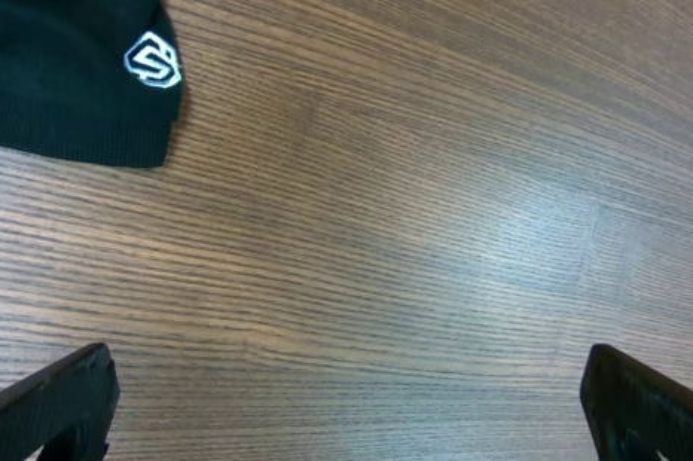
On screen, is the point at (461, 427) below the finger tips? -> Yes.
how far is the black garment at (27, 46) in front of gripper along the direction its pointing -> 6.1cm ahead.
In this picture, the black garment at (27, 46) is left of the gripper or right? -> I'd say left.
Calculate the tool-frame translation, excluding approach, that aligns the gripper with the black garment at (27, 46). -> Go 8.6cm left and 5.2cm up.
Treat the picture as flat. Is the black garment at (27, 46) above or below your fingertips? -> In the picture, the black garment at (27, 46) is above the fingertips.
